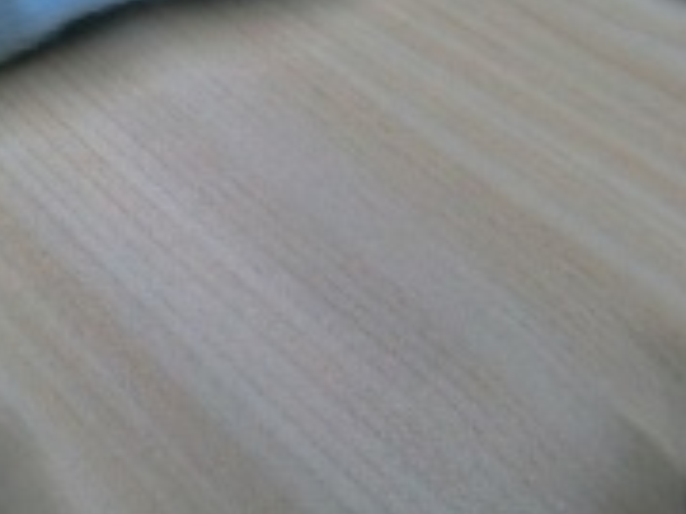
(1) What's the distance to the spot at pixel (459, 428) from the camera position? A rough figure will do.
Solution: 105 mm, roughly.
(2) What's the distance to the spot at pixel (680, 127) from the camera position? A rough figure will do.
Solution: 135 mm, roughly.
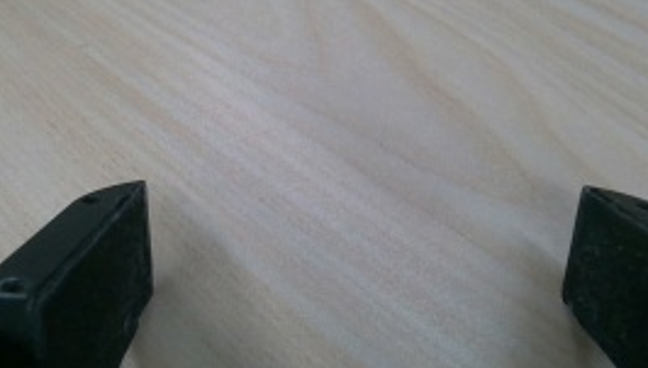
(3) What's the distance to the spot at pixel (644, 101) from the camera position? A rough figure will do.
Solution: 128 mm, roughly.
(4) What's the distance to the spot at pixel (264, 315) from the camera position? A rough figure will do.
Solution: 101 mm, roughly.
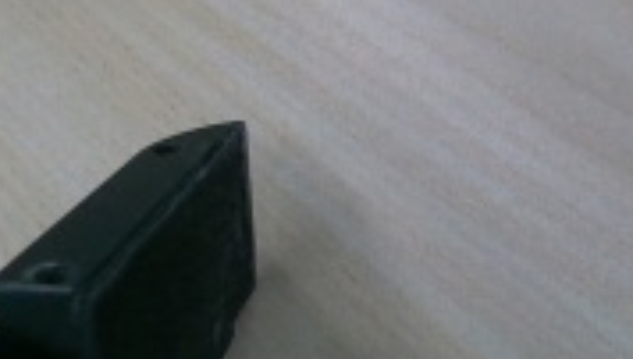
(5) What's the distance to the spot at pixel (385, 239) from the camera position? A rough figure will do.
Solution: 107 mm, roughly.
(6) What's the distance to the spot at pixel (172, 165) from the camera position? A rough figure will do.
Solution: 80 mm, roughly.
